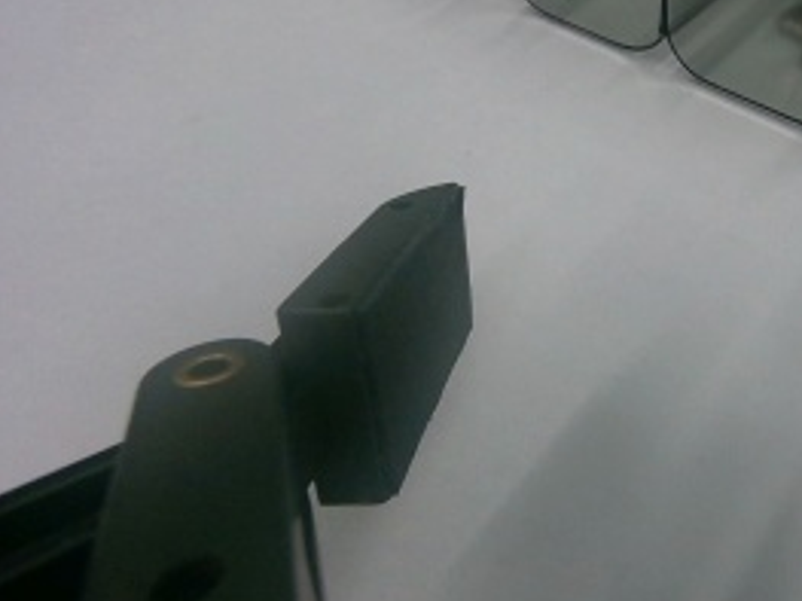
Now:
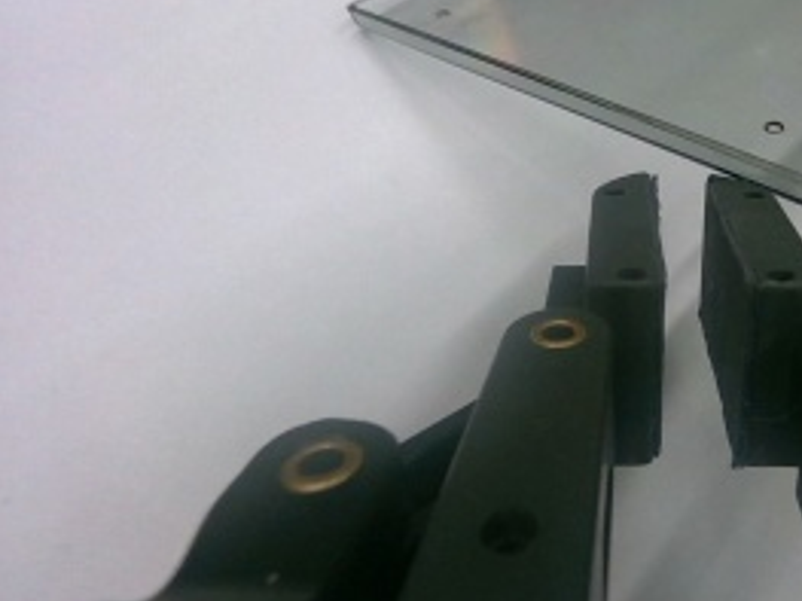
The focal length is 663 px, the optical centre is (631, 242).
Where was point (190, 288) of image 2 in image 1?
[198, 15]
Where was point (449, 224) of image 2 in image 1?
out of view
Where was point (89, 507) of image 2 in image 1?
[151, 83]
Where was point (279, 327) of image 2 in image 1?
[244, 23]
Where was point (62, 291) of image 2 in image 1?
[132, 21]
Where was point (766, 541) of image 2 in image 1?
[496, 69]
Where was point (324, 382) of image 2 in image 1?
[267, 38]
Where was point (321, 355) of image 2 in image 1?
[266, 30]
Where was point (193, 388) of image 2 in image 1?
[200, 46]
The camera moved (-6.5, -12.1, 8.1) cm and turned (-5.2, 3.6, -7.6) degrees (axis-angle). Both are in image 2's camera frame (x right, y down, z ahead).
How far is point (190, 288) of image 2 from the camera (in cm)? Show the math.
Same point in image 1: (198, 15)
Lens distortion: small
Corrected for the turn = (198, 15) rotated by (5.2, -3.6, 7.6) degrees = (158, -131)
Shift in y = -131 − 288 = -419 px
Pixels from centre = -131 − 242 = -373 px
Depth = (focal length × move down − pixels from centre × move ahead) / shift = (663 × (-12.1) − (-373) × 8.1) / (-419) = (-8022.3 − (-3021.3)) / (-419) = -5001 / (-419) = 11.9 cm
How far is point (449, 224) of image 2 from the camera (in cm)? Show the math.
Same point in image 1: out of view, so can't triangulate
Depth ≈ 13.1 cm
